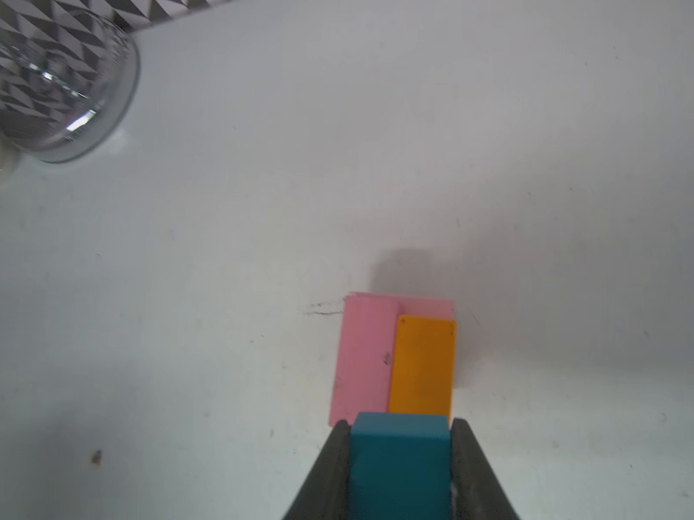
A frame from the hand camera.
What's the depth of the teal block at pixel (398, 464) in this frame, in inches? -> 3.2 in
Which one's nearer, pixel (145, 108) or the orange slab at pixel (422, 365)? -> the orange slab at pixel (422, 365)
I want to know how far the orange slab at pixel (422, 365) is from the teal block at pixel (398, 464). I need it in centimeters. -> 5.4 cm
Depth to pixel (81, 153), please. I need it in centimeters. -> 31.2 cm
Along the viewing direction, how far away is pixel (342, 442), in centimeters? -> 8.3 cm
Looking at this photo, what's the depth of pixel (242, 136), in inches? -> 10.2 in
